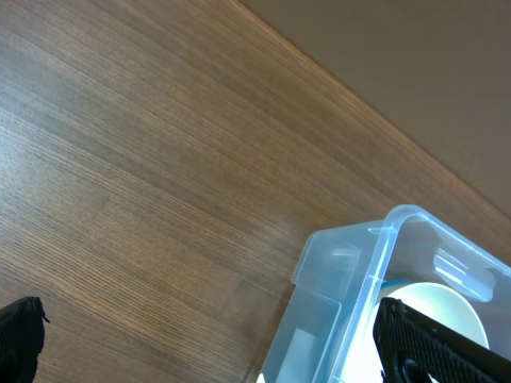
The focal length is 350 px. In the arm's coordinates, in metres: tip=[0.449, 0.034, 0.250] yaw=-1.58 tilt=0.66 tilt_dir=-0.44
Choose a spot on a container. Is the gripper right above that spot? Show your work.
Container: at (406, 248)
Going straight down, the gripper lands at: (129, 260)
Gap right in the image ≈ 0.277 m
Gap up in the image ≈ 0.013 m
Image right, in the arm's axes = (cos(yaw), sin(yaw)) = (cos(-1.58), sin(-1.58)) = (-0.009, -1.000)
Image up, in the arm's axes = (-sin(yaw), cos(yaw)) = (1.000, -0.009)
Move = gap right · image right + gap up · image up = 0.277 · (-0.009, -1.000) + 0.013 · (1.000, -0.009) = (0.011, -0.277) m
New position = tip + move = (0.449, 0.034) + (0.011, -0.277) = (0.460, -0.243) m
Length of the move = √(0.011² + (-0.277)²) = 0.277 m
Lined up (within 0.02 m)? 0.277 ≥ 0.02, so no
